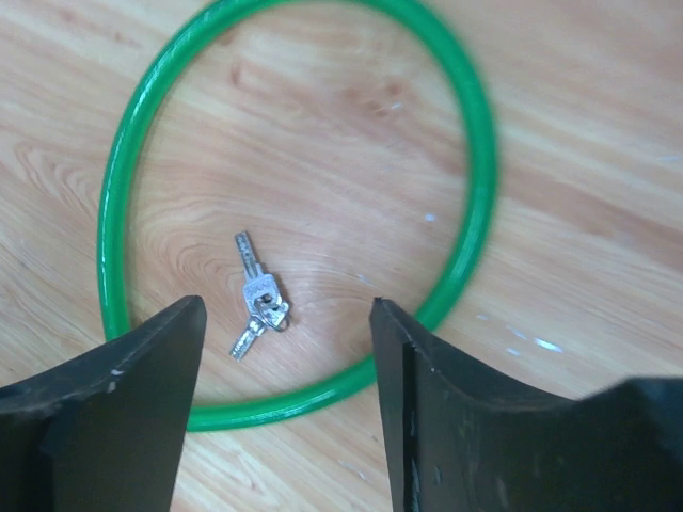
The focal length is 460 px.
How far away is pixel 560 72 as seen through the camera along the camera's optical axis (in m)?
0.189

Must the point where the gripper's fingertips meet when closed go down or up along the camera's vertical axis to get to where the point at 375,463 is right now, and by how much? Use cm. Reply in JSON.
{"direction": "down", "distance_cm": 7.7}

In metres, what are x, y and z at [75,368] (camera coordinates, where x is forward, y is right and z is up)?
(0.084, -0.051, -0.022)

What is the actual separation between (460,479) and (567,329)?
0.146m

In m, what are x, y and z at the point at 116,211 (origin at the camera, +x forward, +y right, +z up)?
(0.230, -0.118, 0.023)

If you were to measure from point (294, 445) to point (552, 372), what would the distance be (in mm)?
119

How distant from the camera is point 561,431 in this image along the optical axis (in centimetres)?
4.5

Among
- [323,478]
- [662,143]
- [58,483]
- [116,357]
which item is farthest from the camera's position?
[323,478]

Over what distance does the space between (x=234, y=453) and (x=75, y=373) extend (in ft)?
0.543

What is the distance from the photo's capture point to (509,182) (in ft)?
0.637

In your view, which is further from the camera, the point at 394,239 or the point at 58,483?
the point at 394,239

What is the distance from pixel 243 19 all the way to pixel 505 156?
139 millimetres

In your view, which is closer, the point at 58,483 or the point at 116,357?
the point at 58,483

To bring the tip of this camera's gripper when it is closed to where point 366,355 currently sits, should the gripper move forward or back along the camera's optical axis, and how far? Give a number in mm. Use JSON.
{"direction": "forward", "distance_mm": 59}

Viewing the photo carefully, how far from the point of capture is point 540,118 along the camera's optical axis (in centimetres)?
19.1

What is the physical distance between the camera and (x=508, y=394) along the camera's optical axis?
7.5 centimetres

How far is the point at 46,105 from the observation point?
249mm

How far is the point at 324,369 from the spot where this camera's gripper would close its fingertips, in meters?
0.076

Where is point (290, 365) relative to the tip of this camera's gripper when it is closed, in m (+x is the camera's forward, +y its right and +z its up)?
(0.070, -0.006, -0.035)

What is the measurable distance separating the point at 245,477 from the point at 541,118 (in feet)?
0.697

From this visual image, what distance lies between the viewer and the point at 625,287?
0.186 metres

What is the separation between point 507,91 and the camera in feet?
0.634

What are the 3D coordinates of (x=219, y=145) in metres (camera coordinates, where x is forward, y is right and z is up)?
(0.224, -0.061, 0.055)

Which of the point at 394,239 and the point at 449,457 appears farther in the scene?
the point at 394,239

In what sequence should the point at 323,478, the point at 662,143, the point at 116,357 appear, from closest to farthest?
the point at 116,357
the point at 662,143
the point at 323,478

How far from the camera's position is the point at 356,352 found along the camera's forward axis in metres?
0.211
